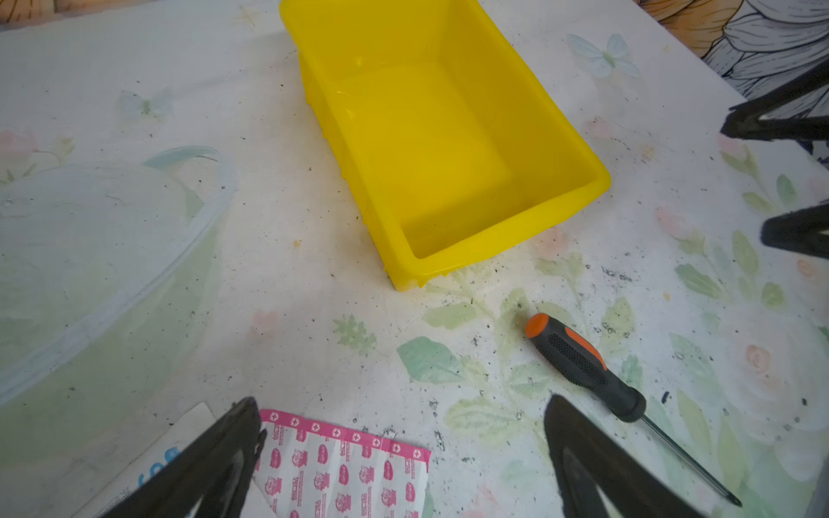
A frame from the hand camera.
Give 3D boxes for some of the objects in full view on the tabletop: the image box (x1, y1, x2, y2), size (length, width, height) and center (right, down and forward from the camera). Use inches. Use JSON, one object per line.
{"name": "black and orange screwdriver", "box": [525, 313, 742, 507], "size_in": [7.5, 1.0, 1.1], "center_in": [6.4, 4.2, 9.0]}

